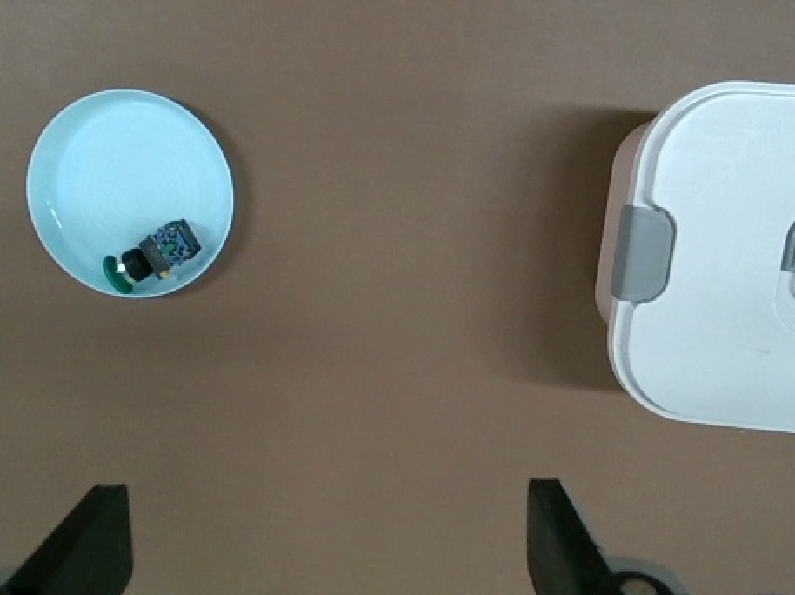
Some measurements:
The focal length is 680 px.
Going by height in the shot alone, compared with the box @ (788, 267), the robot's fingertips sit lower.
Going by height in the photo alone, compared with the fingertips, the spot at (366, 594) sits lower.
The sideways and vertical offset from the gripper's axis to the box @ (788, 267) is 28.6 centimeters to the right and 1.8 centimeters up.
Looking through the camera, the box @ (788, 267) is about 44.8 centimeters away.
